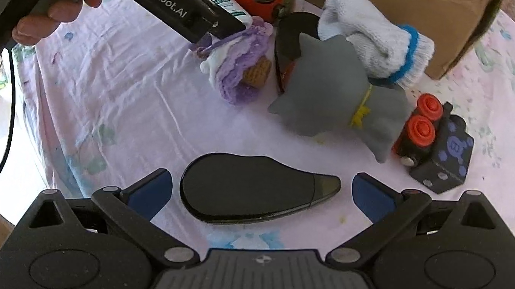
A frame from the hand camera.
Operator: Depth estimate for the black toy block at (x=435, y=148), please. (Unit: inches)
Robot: 5.4 inches or so.
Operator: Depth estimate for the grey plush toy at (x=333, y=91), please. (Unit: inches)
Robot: 5.6 inches or so.
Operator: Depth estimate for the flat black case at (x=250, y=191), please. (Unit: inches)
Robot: 5.8 inches or so.
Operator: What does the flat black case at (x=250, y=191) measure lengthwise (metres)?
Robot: It's about 0.089 metres long.
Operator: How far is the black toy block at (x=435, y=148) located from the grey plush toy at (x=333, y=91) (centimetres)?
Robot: Just about 7.0 centimetres.
